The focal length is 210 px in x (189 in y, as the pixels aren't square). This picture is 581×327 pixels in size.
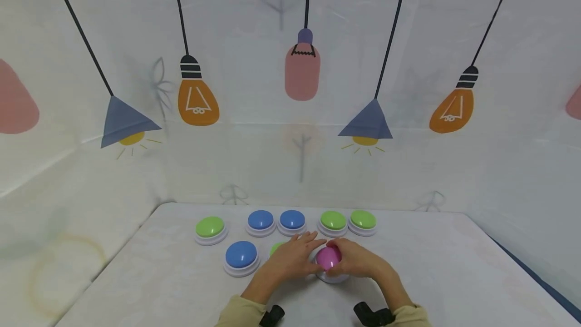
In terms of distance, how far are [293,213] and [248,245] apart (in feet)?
0.56

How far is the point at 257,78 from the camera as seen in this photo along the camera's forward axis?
0.47m

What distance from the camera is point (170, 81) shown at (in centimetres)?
48.1

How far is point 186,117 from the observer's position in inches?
20.33

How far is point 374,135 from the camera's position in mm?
536

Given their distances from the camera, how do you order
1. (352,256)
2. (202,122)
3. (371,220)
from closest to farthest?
(352,256) → (202,122) → (371,220)

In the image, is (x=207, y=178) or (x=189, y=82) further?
(x=207, y=178)

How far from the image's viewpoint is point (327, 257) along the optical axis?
500 mm

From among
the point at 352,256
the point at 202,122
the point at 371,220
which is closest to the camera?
the point at 352,256

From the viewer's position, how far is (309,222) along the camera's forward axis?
608mm

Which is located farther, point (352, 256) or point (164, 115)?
point (164, 115)

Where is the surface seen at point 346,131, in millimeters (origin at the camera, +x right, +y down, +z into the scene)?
(144, -95, 532)

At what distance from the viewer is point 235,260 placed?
47.9 cm

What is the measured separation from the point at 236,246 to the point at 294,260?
6.63 inches

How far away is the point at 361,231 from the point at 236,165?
1.363ft

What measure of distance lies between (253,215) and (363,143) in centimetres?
38.2

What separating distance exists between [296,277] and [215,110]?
44.7 cm

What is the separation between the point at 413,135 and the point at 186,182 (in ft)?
2.18

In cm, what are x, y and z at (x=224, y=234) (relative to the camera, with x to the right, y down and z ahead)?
(-18.0, 21.2, 56.8)

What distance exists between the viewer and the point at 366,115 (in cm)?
50.8

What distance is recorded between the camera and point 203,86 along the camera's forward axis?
0.47 m

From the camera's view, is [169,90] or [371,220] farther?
[371,220]

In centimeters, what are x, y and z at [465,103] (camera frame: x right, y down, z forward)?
(42.2, -16.5, 50.0)
